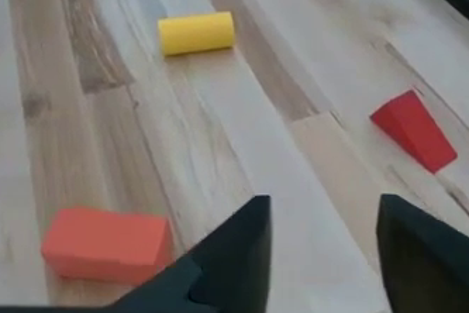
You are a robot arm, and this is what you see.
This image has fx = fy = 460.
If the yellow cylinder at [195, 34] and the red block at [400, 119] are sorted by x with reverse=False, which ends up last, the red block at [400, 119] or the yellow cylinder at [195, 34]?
The red block
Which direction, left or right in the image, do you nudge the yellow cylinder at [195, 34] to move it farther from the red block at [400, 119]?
Left
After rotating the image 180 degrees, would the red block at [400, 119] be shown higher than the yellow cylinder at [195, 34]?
Yes
